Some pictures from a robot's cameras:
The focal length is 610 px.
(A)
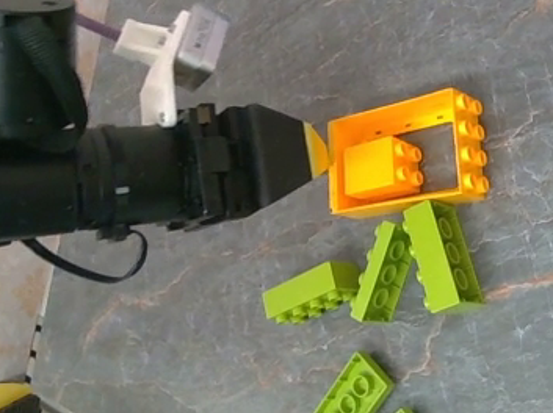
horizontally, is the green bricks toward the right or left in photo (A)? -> right
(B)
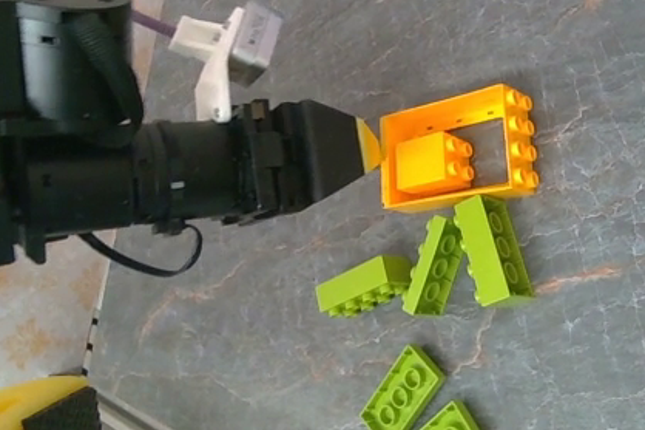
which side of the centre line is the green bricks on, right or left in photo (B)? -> right
